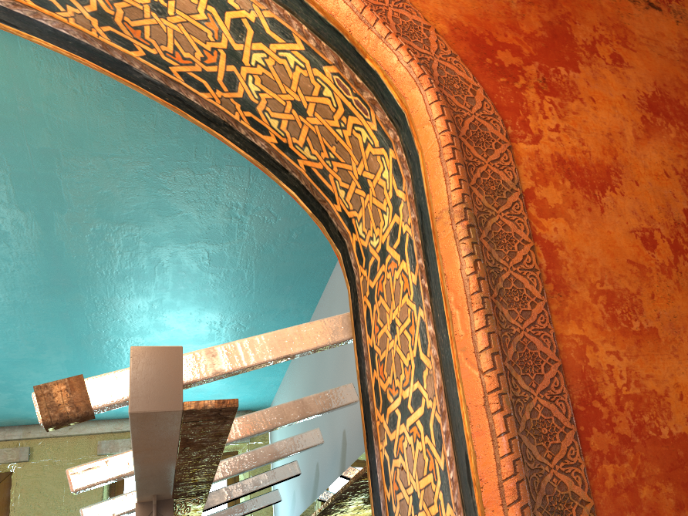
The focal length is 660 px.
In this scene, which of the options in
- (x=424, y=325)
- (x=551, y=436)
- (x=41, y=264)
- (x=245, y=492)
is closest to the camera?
(x=551, y=436)

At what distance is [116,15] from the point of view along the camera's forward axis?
3299 millimetres

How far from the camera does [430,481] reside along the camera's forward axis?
2187 mm

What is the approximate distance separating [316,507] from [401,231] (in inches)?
177

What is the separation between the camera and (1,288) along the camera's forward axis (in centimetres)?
602

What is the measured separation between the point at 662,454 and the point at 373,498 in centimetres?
129

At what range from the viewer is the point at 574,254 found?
90.5 inches

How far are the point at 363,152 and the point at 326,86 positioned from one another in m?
0.30

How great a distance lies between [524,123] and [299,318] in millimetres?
4801

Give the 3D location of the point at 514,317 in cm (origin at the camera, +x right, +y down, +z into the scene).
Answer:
(55, 19, 209)

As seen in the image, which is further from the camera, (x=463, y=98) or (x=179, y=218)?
(x=179, y=218)

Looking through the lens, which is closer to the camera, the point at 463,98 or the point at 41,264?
the point at 463,98

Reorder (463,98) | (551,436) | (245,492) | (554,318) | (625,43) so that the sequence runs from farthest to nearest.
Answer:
1. (245,492)
2. (625,43)
3. (463,98)
4. (554,318)
5. (551,436)

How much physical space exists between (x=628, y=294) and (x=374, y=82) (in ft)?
4.15

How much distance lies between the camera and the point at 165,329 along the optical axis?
7010mm

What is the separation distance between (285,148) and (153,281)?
3.18 m

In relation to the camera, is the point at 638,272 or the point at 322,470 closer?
the point at 638,272

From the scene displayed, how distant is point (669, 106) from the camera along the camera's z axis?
2889mm

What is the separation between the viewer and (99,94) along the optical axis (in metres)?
4.19

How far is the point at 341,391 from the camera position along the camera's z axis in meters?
4.56

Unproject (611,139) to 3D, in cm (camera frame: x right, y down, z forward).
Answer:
(110, -51, 266)

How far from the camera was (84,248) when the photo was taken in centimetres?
559

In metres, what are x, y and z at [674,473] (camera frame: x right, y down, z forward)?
(1.08, 0.71, 1.94)
